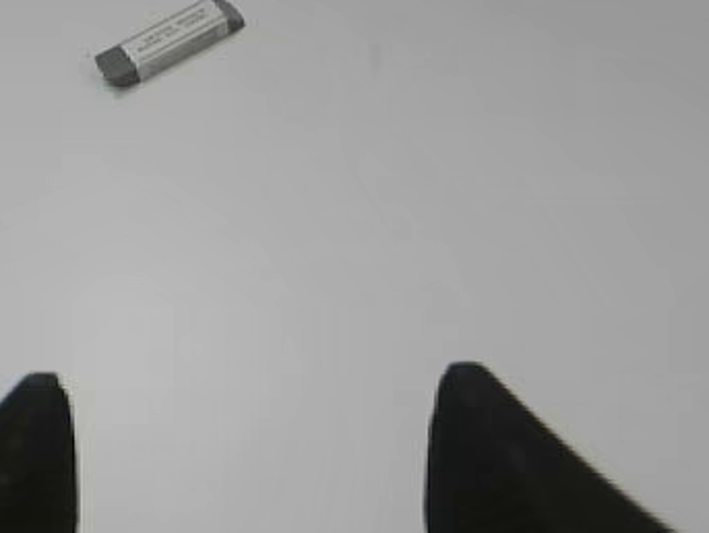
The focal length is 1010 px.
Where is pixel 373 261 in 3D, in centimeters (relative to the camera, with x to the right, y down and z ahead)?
(0.7, -0.2, 37.3)

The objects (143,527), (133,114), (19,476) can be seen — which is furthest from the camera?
(133,114)

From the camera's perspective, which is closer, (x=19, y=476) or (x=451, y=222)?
(x=19, y=476)

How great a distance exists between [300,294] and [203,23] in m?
0.12

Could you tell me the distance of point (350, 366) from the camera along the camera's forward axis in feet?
1.16

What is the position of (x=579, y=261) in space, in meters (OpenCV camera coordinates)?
(0.081, -0.002, 0.376)

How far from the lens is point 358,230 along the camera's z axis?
378 mm

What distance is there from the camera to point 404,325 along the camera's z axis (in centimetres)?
36.2

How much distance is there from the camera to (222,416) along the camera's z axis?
1.131 ft

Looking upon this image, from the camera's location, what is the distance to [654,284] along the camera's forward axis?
373 mm

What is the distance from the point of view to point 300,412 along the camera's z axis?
34.6cm

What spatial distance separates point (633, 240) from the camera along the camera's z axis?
1.248 feet

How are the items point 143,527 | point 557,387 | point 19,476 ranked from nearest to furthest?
point 19,476, point 143,527, point 557,387

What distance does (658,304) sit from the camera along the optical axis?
1.212ft

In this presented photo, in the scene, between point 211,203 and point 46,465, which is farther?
point 211,203

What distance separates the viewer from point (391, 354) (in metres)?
0.36

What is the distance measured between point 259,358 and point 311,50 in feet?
0.45

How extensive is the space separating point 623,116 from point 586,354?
10.2 centimetres

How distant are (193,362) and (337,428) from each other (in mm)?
56

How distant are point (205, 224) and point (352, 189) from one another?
57 millimetres

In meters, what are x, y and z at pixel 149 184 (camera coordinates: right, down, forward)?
(-0.079, -0.031, 0.385)

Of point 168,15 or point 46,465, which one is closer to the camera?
point 46,465

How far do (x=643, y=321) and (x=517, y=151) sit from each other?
0.08m
